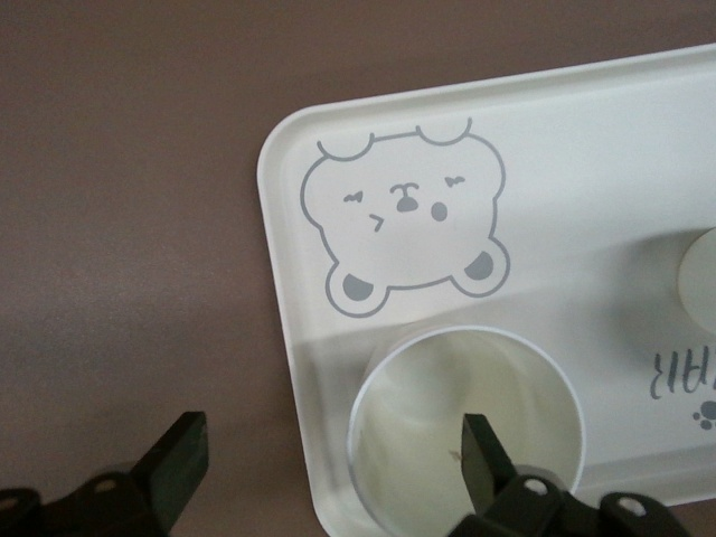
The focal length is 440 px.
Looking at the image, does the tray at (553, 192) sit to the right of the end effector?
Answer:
Yes
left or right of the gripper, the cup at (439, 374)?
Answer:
Right
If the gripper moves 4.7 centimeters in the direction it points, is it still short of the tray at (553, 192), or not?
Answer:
Yes
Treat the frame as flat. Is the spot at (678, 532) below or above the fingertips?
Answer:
Below
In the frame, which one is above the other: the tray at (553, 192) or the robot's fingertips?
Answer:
The tray at (553, 192)
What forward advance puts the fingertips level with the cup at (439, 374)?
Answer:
0.056 meters
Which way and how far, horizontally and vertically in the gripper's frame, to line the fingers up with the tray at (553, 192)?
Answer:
Right 0.108 meters, up 0.098 meters
